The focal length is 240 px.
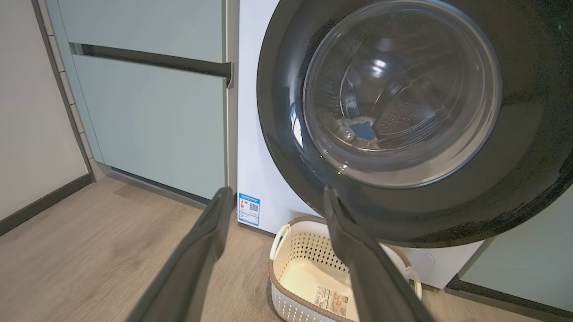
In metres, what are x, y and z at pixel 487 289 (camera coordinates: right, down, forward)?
(0.498, 0.320, 0.577)

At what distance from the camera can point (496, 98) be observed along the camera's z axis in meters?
0.35

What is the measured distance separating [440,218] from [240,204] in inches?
19.56

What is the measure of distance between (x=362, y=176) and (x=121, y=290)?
650 millimetres

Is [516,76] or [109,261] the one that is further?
[109,261]

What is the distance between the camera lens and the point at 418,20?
1.186 feet

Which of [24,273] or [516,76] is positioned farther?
[24,273]

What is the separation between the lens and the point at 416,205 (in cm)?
46.1

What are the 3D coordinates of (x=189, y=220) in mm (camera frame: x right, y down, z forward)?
(-324, 200, 786)

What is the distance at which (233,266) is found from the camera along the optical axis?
25.49 inches

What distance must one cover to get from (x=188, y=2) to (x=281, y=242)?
0.56 meters

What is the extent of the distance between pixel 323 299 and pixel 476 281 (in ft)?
1.21

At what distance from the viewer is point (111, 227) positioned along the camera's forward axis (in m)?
0.73

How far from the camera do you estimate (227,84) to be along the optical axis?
523 mm

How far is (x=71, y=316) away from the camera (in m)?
0.51

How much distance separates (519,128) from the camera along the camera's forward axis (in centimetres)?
34.3

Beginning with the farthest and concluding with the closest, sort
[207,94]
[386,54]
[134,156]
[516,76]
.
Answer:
[134,156] > [207,94] > [386,54] > [516,76]

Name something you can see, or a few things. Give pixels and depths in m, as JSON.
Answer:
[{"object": "clothes", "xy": [359, 129], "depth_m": 0.488}, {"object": "washing machine", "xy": [256, 134], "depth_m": 0.553}]
